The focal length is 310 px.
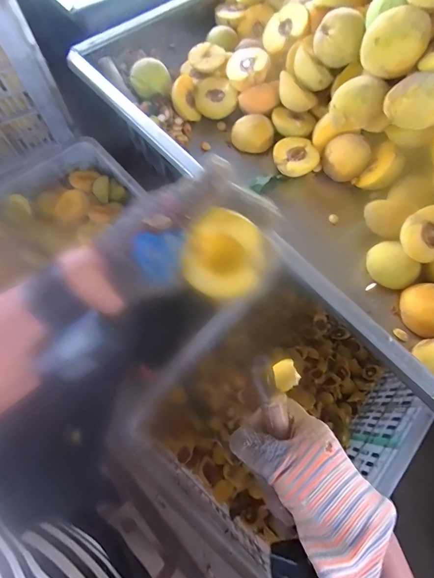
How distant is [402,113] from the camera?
14.16 inches

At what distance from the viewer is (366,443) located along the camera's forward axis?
1.842 feet

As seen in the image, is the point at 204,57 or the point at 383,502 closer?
the point at 383,502

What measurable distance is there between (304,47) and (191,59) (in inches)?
7.44

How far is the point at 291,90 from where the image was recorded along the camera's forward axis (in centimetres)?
47.2

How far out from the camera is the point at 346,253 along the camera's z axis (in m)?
0.512

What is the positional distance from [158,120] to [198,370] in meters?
0.464

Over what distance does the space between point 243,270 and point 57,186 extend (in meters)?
0.681

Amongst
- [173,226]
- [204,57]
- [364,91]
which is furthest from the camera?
[204,57]

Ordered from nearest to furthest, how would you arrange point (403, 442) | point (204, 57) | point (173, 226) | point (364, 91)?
point (173, 226) → point (364, 91) → point (403, 442) → point (204, 57)

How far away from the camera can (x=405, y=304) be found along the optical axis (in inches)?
15.08

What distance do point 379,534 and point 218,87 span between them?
589mm

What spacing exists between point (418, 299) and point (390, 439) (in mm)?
270

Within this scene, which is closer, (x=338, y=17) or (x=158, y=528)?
(x=338, y=17)

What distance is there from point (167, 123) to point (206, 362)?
449mm

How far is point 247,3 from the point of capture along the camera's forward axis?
1.908 feet

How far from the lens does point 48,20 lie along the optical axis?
92.9 cm

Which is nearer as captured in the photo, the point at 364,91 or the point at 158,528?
the point at 364,91

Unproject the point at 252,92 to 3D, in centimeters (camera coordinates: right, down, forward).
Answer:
(5.4, -30.4, 48.4)

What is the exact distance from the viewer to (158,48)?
1.959 ft

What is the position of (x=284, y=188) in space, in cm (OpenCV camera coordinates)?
(10.4, -15.6, 48.4)

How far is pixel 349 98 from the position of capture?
1.290 ft

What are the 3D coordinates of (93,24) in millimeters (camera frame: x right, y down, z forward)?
(-235, -502, 593)
